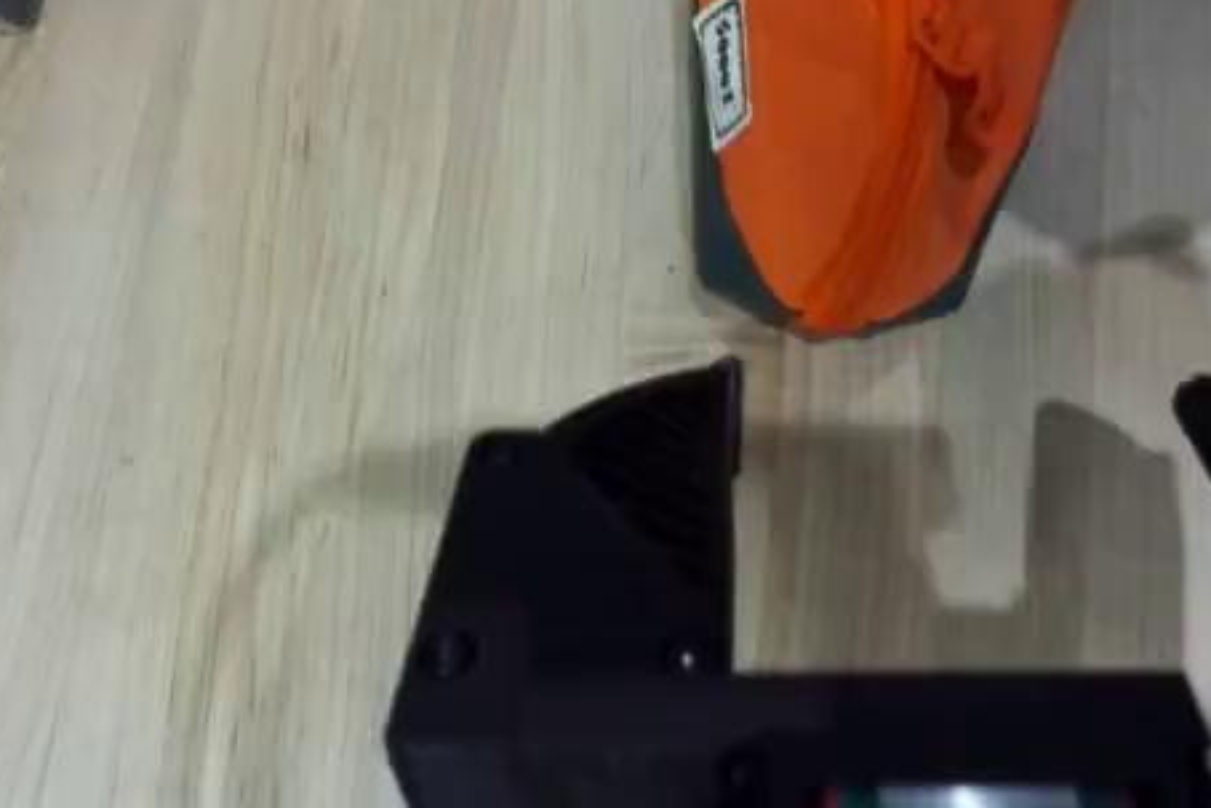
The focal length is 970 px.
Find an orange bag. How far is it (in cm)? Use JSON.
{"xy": [873, 73], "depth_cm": 20.8}
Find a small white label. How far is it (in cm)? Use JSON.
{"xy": [718, 22], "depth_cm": 25.3}
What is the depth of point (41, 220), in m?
0.281
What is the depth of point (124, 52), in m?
0.290
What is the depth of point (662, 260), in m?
0.287
